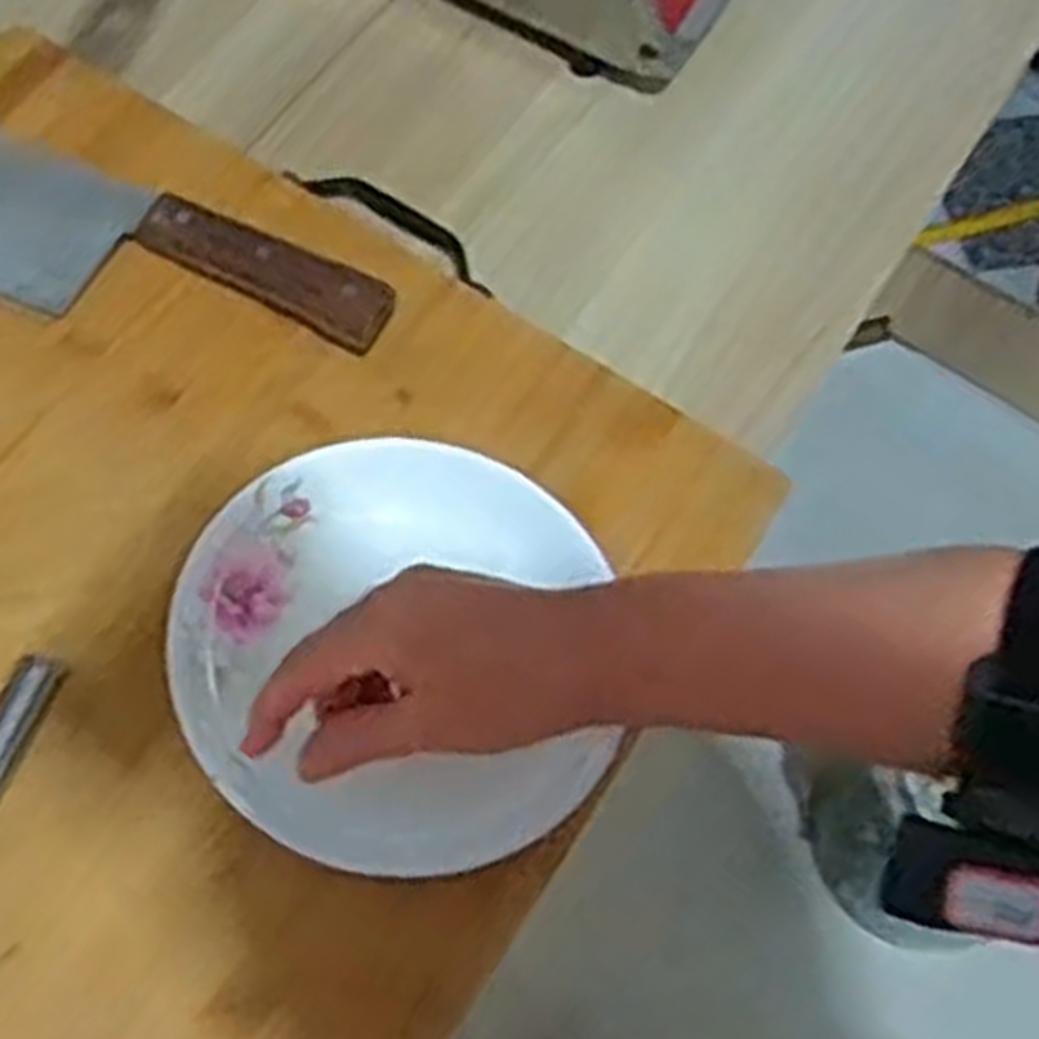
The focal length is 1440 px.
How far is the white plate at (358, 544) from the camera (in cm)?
55.6
